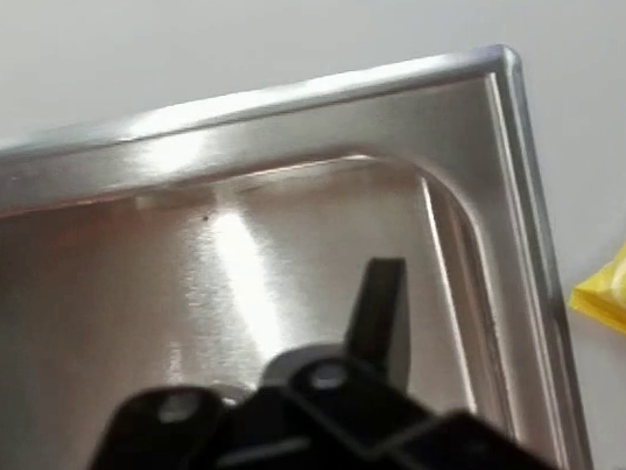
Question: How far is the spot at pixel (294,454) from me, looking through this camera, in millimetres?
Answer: 116 millimetres or so.

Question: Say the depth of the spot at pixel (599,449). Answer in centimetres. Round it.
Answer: It's about 37 centimetres away.

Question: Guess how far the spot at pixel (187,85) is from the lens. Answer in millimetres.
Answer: 377 millimetres, roughly.

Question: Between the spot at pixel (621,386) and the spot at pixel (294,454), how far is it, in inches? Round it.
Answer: Just about 11 inches.

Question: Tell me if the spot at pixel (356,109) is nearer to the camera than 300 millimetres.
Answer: no

